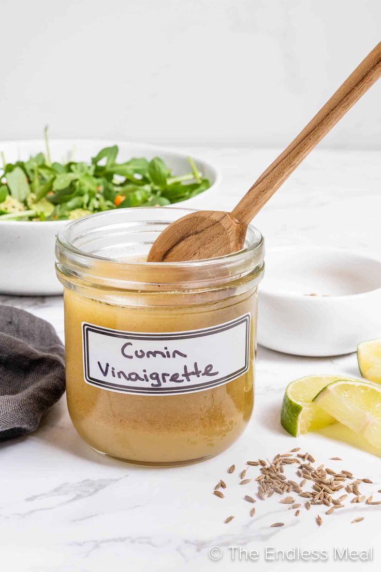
**Tell me how far into the scene the white label on jar near (165, 358) sits, measured from the camera. (in cm) Digits only.**
44.2

**How far away from the viewer does the point at (199, 425) sit (cm)? Digits only.**
45.1

**what depth is the glass jar near (156, 340) at
(in cm) Digits only.**
44.0

**is the camera less than 100cm away from the point at (347, 353)**
yes

